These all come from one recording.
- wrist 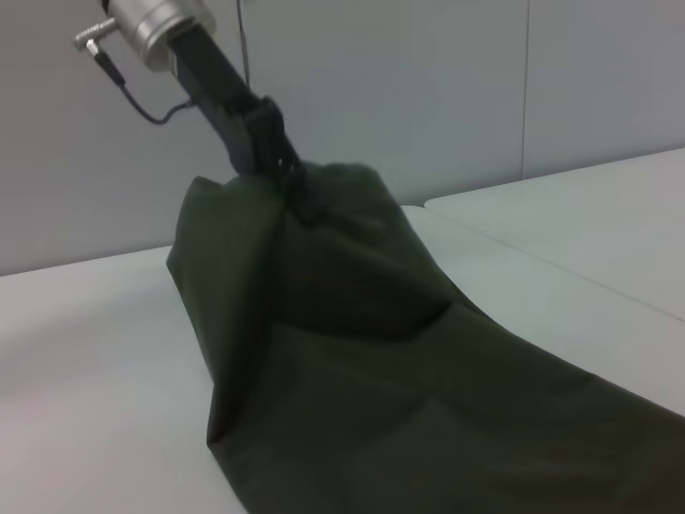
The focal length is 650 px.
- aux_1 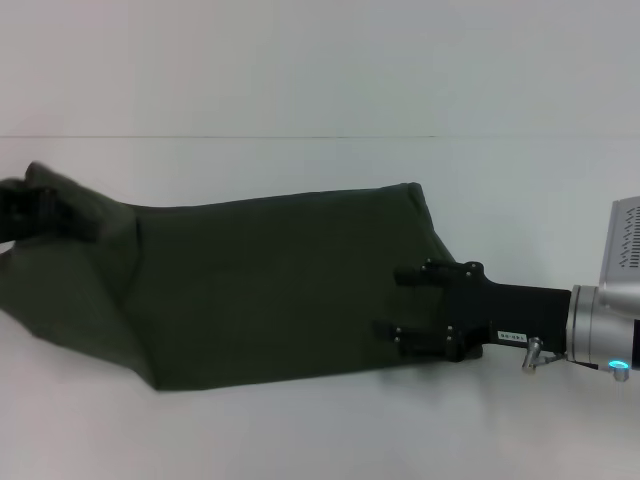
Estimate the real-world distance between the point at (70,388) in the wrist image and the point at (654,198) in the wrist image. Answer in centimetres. 69.0 centimetres.
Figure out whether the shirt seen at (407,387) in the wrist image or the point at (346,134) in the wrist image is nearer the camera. The shirt seen at (407,387) in the wrist image.
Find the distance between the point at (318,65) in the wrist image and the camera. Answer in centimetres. 76.5 centimetres.
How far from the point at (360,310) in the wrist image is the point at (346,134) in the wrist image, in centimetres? 37.5 centimetres.
